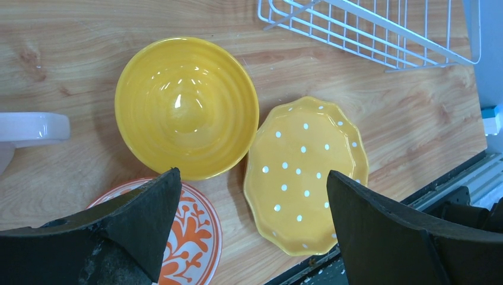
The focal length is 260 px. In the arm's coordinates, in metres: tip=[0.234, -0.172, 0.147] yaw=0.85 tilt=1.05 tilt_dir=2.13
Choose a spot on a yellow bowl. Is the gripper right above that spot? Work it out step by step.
Yellow bowl: pixel (187, 102)
Going straight down, the gripper lands at: (209, 172)
Gap right in the picture: about -0.015 m
Gap up in the picture: about 0.068 m
Picture right, in the arm's axes = (cos(yaw), sin(yaw)) = (cos(0.85), sin(0.85)) = (0.660, 0.751)
Picture up, in the arm's axes = (-sin(yaw), cos(yaw)) = (-0.751, 0.660)
Move = gap right * picture right + gap up * picture up = -0.015 * (0.660, 0.751) + 0.068 * (-0.751, 0.660) = (-0.061, 0.034) m
Goal = tip + move = (0.234, -0.172) + (-0.061, 0.034) = (0.173, -0.138) m
Length of the move = sqrt((-0.061)^2 + 0.034^2) = 0.070 m
Lined up (within 0.02 m)? 0.070 >= 0.02, so no
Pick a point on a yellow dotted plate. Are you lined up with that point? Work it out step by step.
Yellow dotted plate: pixel (306, 145)
Going straight down, the gripper lands at: (209, 172)
Gap right in the picture: about 0.139 m
Gap up in the picture: about 0.036 m
Picture right, in the arm's axes = (cos(yaw), sin(yaw)) = (cos(0.85), sin(0.85)) = (0.660, 0.751)
Picture up, in the arm's axes = (-sin(yaw), cos(yaw)) = (-0.751, 0.660)
Move = gap right * picture right + gap up * picture up = 0.139 * (0.660, 0.751) + 0.036 * (-0.751, 0.660) = (0.065, 0.128) m
Goal = tip + move = (0.234, -0.172) + (0.065, 0.128) = (0.299, -0.044) m
Length of the move = sqrt(0.065^2 + 0.128^2) = 0.144 m
Lined up (within 0.02 m)? 0.144 >= 0.02, so no
